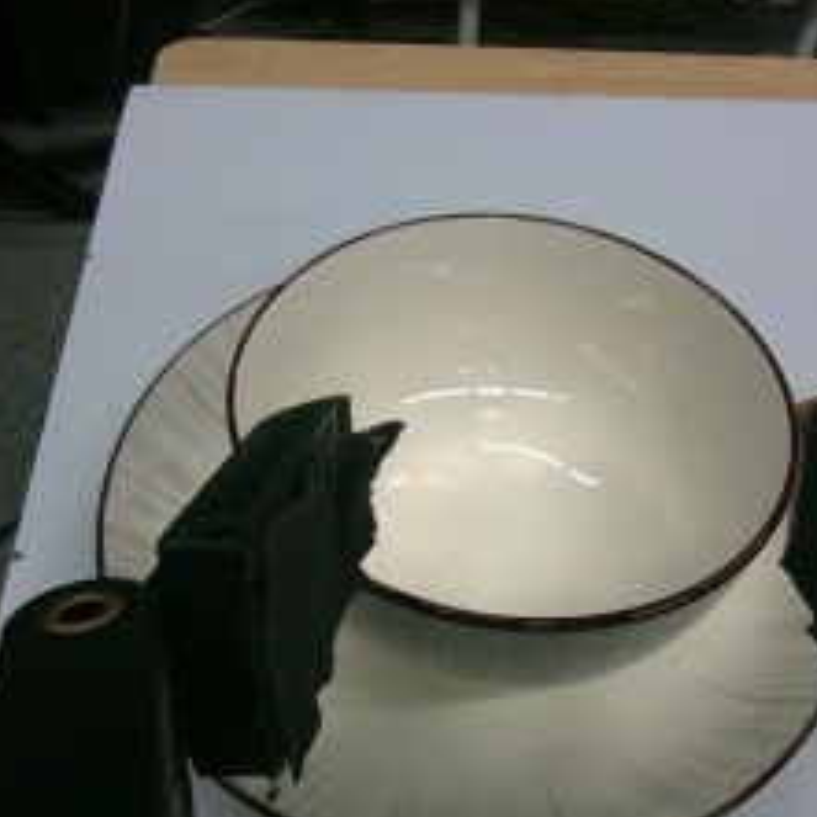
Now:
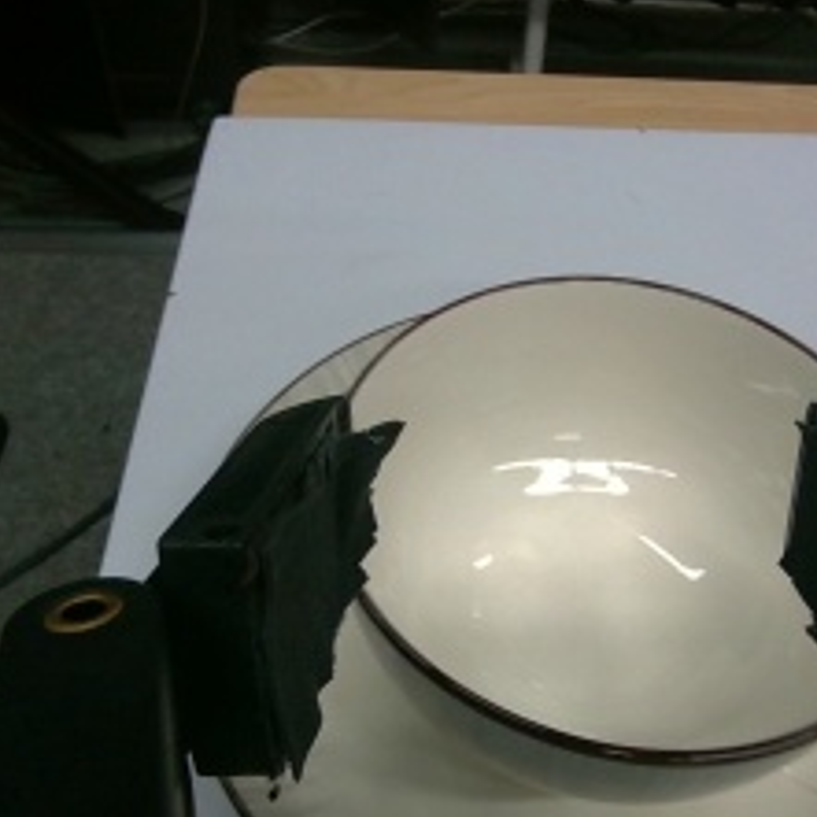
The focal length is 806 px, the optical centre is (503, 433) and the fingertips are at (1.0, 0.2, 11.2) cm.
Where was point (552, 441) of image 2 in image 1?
[456, 375]
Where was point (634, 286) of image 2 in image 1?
[535, 223]
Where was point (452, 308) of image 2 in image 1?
[348, 247]
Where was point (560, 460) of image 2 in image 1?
[463, 391]
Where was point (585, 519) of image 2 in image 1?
[491, 442]
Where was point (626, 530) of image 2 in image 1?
[531, 451]
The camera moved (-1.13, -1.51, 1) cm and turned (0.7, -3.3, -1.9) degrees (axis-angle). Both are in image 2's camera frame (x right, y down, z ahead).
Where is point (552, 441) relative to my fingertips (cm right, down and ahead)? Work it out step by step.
Same point in image 1: (456, 375)
Lens distortion: small
With the camera's turn undone = (456, 375) rotated by (-0.7, 3.3, 1.9) degrees = (504, 384)
Disparity in y = 384 - 441 = -57 px
Pixels from centre = 384 - 433 = -49 px
Depth = (focal length * move down - pixels from centre * move ahead) / disparity = (806 * (-1.51) - (-49) * 1) / (-57) = (-1217.06 - (-49)) / (-57) = -1168.06 / (-57) = 20.5 cm
Right of the camera = (x - centre x) * depth / focal length = (552 - 503) * 20.5 / 806 = 1.2 cm
Down from the camera = (y - centre y) * depth / focal length = (441 - 433) * 20.5 / 806 = 0.2 cm
From the fingertips = (right, down, depth) - fingertips = (1.2, 0.2, 20.5) - (1.0, 0.2, 11.2) = (0.2, 0.0, 9.3) cm
Between the fingers? no
